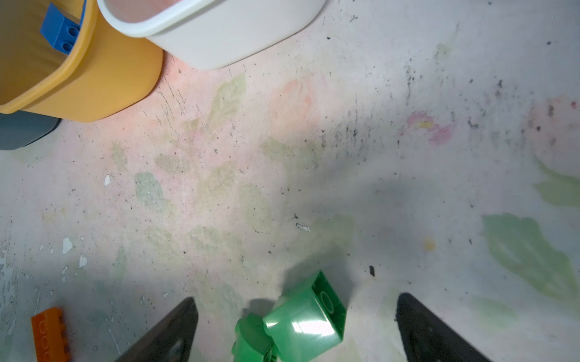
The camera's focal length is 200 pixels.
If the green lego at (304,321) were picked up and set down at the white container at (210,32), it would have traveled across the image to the left.
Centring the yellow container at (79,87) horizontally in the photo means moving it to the right.
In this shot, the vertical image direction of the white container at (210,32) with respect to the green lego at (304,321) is up.
